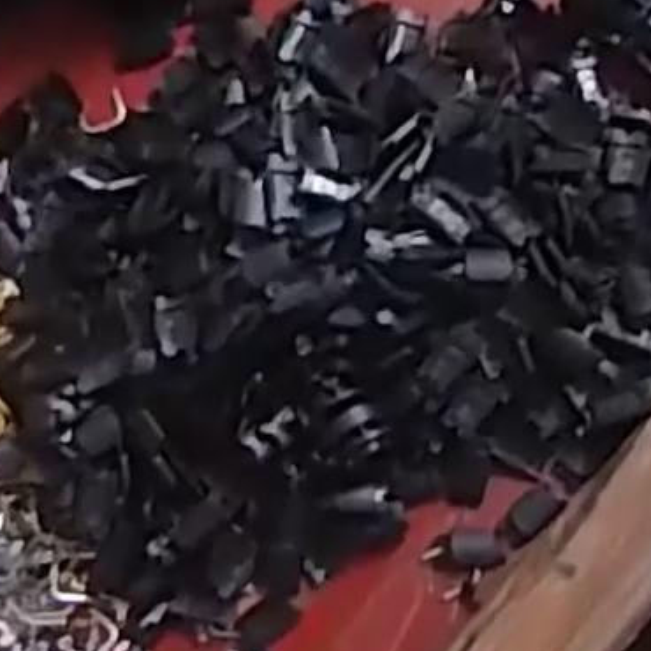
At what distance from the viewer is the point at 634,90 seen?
0.438 metres

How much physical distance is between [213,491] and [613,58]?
22.0cm

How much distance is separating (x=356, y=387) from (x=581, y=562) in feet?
0.323

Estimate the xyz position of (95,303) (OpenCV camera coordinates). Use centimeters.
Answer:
(-8.3, -0.7, 41.6)

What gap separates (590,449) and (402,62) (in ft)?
0.537

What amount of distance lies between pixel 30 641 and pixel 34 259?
14.2 cm

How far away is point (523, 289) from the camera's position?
1.302ft

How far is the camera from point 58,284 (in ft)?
1.402

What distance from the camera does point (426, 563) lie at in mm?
400

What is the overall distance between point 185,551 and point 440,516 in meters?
0.093

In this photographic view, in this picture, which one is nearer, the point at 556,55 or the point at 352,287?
the point at 352,287

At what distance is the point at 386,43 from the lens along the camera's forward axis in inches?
17.69

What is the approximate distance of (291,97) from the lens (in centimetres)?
44.4

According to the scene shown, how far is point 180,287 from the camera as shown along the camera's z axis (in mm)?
414

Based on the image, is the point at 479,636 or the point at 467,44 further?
the point at 467,44

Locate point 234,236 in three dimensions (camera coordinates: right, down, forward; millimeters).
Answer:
(-32, -31, 414)

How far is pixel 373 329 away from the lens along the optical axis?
0.398 metres

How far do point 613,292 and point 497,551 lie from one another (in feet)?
0.330

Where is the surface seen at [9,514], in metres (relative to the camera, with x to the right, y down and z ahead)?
(-0.116, 0.070, 0.413)

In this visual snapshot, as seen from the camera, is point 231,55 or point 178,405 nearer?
point 178,405

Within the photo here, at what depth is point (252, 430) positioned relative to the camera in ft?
1.329
